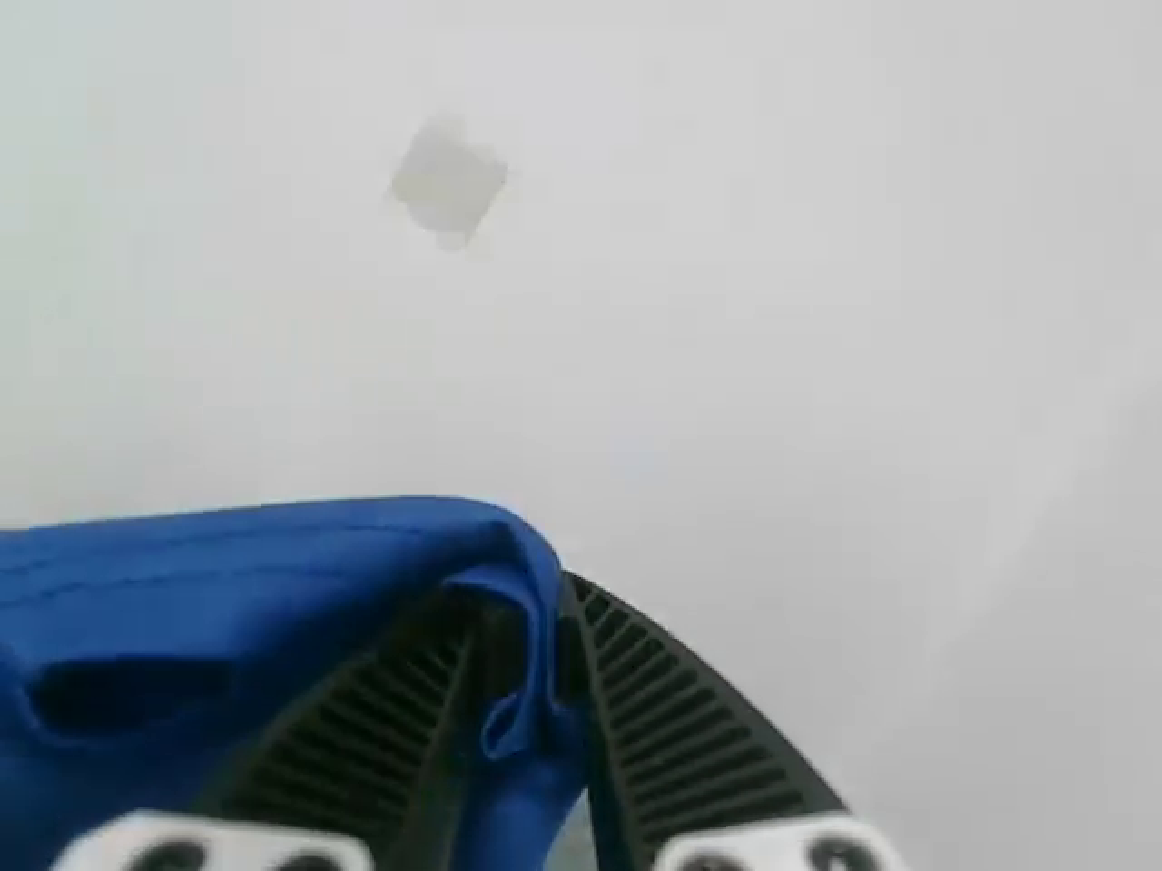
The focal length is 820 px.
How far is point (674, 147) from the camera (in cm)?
54.4
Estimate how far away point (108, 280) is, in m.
0.502
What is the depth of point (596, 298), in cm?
56.0
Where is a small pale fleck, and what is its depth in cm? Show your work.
Position in the image: (449, 180)
Opposite edges: (415, 219), (476, 147)
Span in the image = sqrt((476 - 415)^2 + (219 - 147)^2) = 94 px
Real span ≈ 6.0 cm
Depth = focal length * real span / span in the image = 820 * 6.0 / 94 = 52.3 cm
